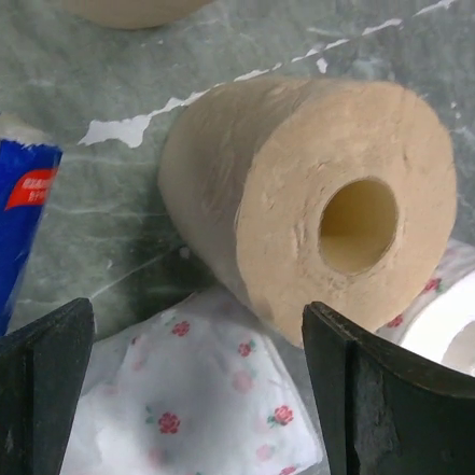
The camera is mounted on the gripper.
Exercise: find the lateral displacement from the fingertips to the printed roll at (472,322). [centimetres]
right by 13.9 centimeters

Along the approach direction, how far must the gripper still advance to reach the tan roll at (309,189)? [centimetres]
3.5 centimeters

How far does the camera sit from the printed roll at (472,322)? [centimetres]
22.2 centimeters

